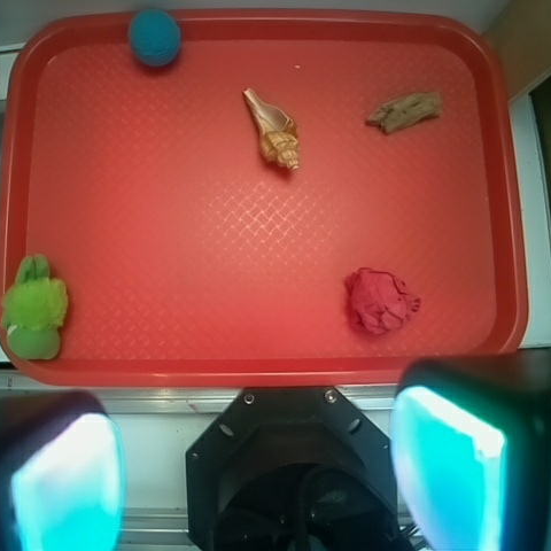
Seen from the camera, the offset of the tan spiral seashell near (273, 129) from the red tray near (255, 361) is 1.4cm to the right, 17.3cm up and 0.3cm forward.
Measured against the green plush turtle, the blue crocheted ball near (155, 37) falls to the right in the image.
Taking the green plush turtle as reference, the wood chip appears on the right side in the photo.
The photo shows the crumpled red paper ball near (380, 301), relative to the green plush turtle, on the right.
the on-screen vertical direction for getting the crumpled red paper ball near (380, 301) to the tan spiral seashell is up
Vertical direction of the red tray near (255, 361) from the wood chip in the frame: down
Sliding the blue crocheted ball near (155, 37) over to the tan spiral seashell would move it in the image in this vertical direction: down.
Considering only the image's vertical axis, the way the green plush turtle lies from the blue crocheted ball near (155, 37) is down.
